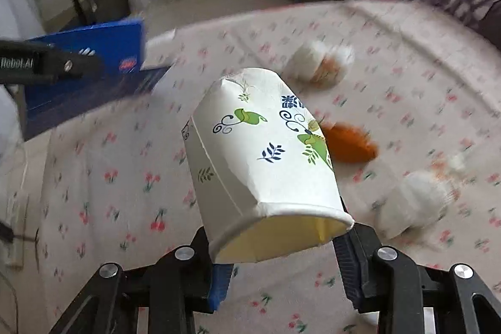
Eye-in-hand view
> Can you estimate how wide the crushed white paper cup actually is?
Around 0.049 m.
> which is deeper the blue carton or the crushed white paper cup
The blue carton.
